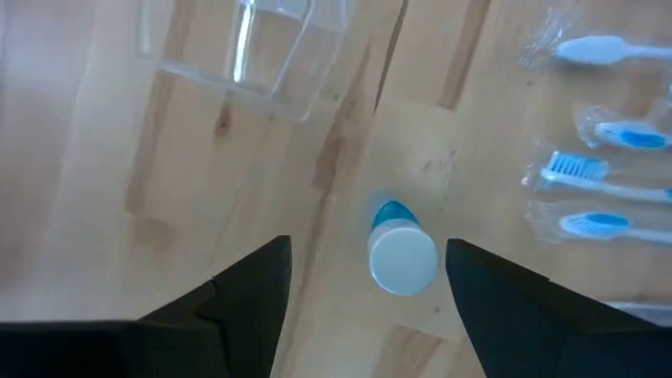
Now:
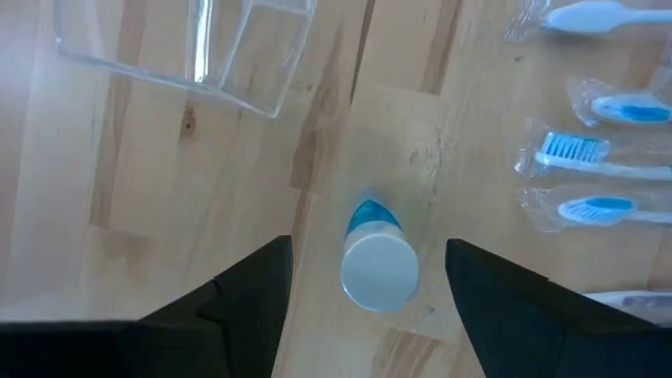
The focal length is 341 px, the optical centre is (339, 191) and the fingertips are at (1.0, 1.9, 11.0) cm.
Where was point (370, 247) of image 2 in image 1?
[396, 240]
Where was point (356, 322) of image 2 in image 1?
[366, 318]
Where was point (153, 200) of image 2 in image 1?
[185, 191]
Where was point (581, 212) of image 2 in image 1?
[580, 226]
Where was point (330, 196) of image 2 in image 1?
[348, 199]
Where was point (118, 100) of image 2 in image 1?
[160, 95]
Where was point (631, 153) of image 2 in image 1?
[628, 175]
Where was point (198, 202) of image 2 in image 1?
[227, 196]
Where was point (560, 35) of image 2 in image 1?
[568, 64]
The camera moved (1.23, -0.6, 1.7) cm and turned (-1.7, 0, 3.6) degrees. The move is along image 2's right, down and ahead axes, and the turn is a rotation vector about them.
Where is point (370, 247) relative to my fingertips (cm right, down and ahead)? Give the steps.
Same point in image 1: (396, 240)
Lens distortion: small
Without the rotation = (396, 240) rotated by (1.7, 0, -3.6) degrees = (398, 226)
Disparity in x = 398 - 370 = 28 px
Pixels from centre = 398 - 339 = 59 px
Depth = (focal length * move right - pixels from centre * move ahead) / disparity = (341 * 1.23 - 59 * 1.7) / 28 = (419.43 - 100.3) / 28 = 319.13 / 28 = 11.4 cm
Right of the camera = (x - centre x) * depth / focal length = (370 - 339) * 11.4 / 341 = 1.0 cm
Down from the camera = (y - centre y) * depth / focal length = (247 - 191) * 11.4 / 341 = 1.9 cm
From the fingertips = (right, down, depth) - fingertips = (1.0, 1.9, 11.4) - (1.0, 1.9, 11.0) = (0.0, 0.0, 0.4) cm
Between the fingers? yes
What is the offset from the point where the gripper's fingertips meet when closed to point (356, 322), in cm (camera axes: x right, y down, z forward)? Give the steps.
Same point in image 1: (366, 318)
Lens distortion: small
Without the rotation = (366, 318) rotated by (1.7, 0, -3.6) degrees = (373, 305)
Disparity in x = 373 - 356 = 17 px
Pixels from centre = 373 - 339 = 34 px
Depth = (focal length * move right - pixels from centre * move ahead) / disparity = (341 * 1.23 - 34 * 1.7) / 17 = (419.43 - 57.8) / 17 = 361.63 / 17 = 21.3 cm
Right of the camera = (x - centre x) * depth / focal length = (356 - 339) * 21.3 / 341 = 1.1 cm
Down from the camera = (y - centre y) * depth / focal length = (322 - 191) * 21.3 / 341 = 8.2 cm
From the fingertips = (right, down, depth) - fingertips = (1.1, 8.2, 21.3) - (1.0, 1.9, 11.0) = (0.1, 6.3, 10.3) cm
Between the fingers? no
